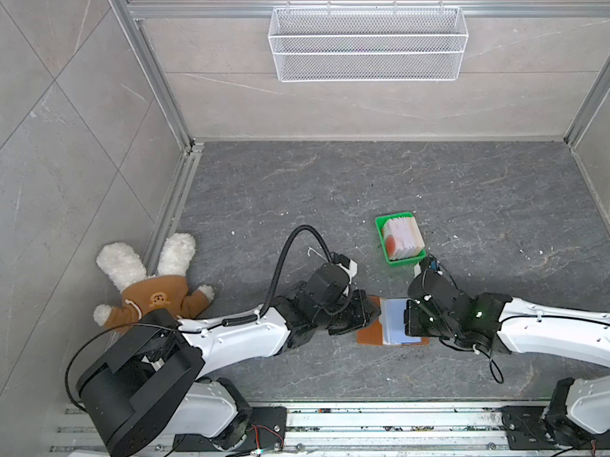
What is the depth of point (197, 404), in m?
0.542
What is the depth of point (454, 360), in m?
0.832
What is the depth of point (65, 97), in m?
0.767
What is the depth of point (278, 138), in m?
1.262
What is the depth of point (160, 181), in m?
1.156
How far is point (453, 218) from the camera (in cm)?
105.7
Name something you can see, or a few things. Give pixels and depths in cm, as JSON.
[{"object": "aluminium front rail", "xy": [348, 430], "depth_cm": 76.1}, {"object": "white teddy bear brown shirt", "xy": [140, 292], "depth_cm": 84.7}, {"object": "stack of cards in bin", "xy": [402, 237], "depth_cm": 96.2}, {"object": "green plastic card bin", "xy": [381, 221], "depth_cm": 100.1}]
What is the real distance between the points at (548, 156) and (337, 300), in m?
0.835
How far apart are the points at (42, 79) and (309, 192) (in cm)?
61.7
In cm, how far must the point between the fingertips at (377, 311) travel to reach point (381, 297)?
5.9
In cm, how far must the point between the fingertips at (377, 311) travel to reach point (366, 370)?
11.6
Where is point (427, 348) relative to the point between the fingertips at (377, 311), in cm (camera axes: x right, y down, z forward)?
10.4, 7.5, -0.5
